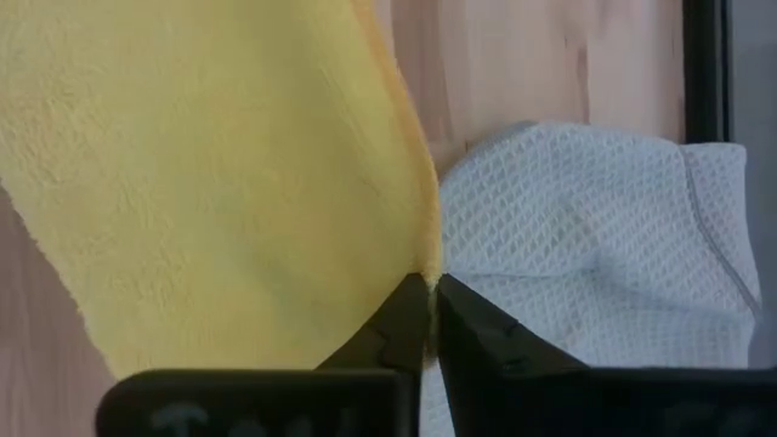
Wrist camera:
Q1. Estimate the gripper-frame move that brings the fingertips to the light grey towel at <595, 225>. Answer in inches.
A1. The hand-frame displacement from the fingertips to the light grey towel at <595, 225> is 4.2 inches to the right, 1.0 inches down and 4.4 inches forward.

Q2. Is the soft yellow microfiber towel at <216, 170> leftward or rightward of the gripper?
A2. I'd say left.

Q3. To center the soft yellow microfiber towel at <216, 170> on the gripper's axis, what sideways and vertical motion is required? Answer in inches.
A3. The gripper should go 3.1 inches to the left and 0.8 inches up.

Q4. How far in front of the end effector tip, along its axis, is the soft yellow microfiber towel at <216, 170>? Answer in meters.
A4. Around 0.053 meters forward.

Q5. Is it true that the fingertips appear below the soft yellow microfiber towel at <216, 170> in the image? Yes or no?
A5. Yes.

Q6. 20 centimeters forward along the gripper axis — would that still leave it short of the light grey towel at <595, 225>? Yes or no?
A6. No

